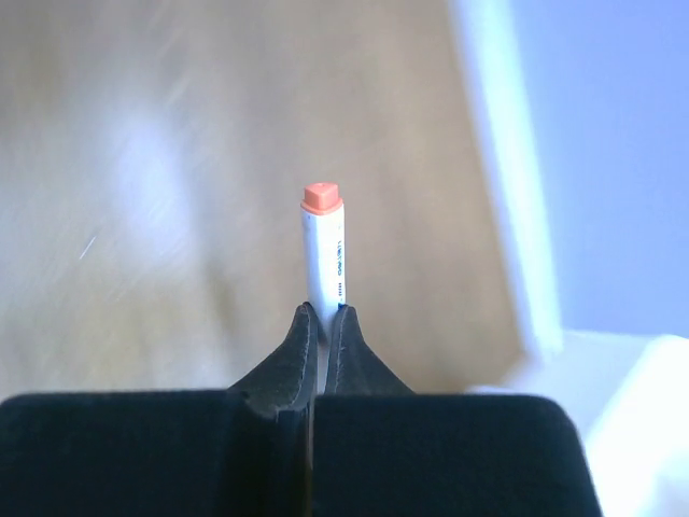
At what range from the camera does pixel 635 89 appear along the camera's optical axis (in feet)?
1.224

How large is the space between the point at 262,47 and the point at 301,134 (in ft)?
0.250

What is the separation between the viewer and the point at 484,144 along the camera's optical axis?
1.446 ft

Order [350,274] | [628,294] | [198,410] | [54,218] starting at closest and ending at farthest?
[198,410] < [54,218] < [350,274] < [628,294]

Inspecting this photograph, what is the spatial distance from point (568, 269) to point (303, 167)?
31.9 centimetres

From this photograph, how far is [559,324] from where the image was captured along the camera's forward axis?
0.485 metres

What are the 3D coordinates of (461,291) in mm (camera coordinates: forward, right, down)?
(423, 114, 31)

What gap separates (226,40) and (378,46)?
0.457 feet

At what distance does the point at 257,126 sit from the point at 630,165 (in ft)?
1.117

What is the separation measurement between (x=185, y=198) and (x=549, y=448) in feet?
1.069

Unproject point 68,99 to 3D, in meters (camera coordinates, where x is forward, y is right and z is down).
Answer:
(0.290, -0.194, -0.112)

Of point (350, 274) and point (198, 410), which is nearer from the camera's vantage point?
point (198, 410)

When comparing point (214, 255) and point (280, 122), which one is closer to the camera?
point (214, 255)

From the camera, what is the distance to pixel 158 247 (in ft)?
1.022

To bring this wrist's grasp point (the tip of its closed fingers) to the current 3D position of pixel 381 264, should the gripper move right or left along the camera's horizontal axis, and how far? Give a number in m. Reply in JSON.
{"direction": "right", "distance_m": 0.037}

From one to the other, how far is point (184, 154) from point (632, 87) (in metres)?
0.391

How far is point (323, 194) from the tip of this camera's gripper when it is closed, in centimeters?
5.0

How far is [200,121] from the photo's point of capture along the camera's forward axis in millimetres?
326

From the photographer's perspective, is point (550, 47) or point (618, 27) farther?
point (550, 47)

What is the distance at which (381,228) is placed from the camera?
0.388 m

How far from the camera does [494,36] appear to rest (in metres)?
0.451

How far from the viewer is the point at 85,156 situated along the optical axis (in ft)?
0.963

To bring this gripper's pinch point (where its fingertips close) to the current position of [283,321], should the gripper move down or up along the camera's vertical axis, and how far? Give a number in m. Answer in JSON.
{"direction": "down", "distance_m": 0.030}

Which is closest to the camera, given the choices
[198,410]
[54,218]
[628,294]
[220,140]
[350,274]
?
[198,410]

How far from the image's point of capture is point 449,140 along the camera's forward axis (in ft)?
1.384

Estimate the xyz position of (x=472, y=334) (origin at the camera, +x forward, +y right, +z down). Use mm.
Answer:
(427, 126, 75)

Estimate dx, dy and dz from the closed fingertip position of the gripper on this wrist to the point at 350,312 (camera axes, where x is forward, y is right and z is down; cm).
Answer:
(-1.4, 0.7, -0.3)
